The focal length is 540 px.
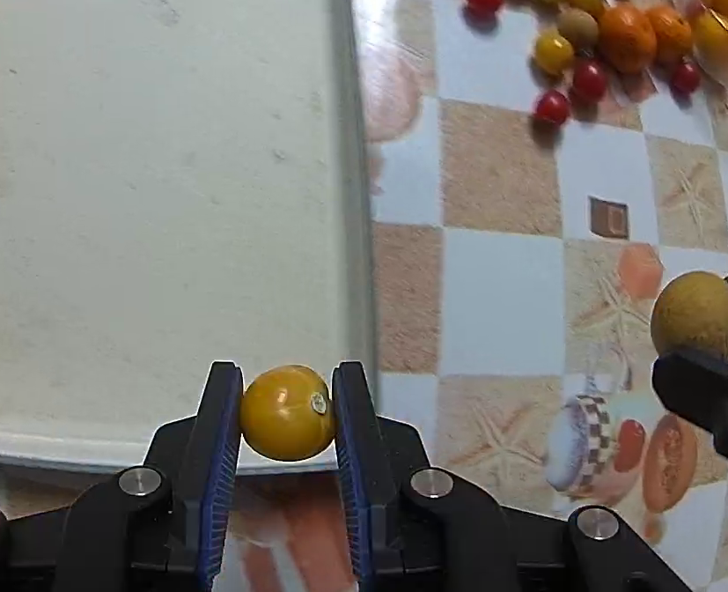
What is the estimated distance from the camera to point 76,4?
23.0cm

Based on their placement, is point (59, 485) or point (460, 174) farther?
point (460, 174)

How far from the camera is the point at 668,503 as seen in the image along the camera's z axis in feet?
0.830

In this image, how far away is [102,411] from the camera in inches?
8.37

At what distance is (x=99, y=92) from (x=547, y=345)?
25.0 centimetres

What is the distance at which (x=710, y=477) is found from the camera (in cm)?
25.9

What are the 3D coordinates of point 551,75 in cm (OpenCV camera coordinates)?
(10.9, -11.9, 27.4)

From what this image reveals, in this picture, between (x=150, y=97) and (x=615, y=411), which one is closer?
(x=150, y=97)

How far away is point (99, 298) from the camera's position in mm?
217

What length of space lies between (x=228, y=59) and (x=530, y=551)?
0.244 metres

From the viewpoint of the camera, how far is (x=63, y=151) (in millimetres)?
221

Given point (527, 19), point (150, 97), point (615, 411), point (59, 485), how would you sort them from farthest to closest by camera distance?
point (527, 19)
point (615, 411)
point (150, 97)
point (59, 485)

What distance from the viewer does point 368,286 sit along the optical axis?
22.5 cm

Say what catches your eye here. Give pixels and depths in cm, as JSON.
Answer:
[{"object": "small yellow tomato", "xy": [287, 413], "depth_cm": 11.3}, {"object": "empty rectangular tray", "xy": [142, 201], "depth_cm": 22.5}]

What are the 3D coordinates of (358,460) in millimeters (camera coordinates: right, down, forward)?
(0, 29, 92)

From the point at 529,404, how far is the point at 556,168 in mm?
119

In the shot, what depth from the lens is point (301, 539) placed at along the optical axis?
0.732 ft

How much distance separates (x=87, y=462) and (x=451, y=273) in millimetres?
176
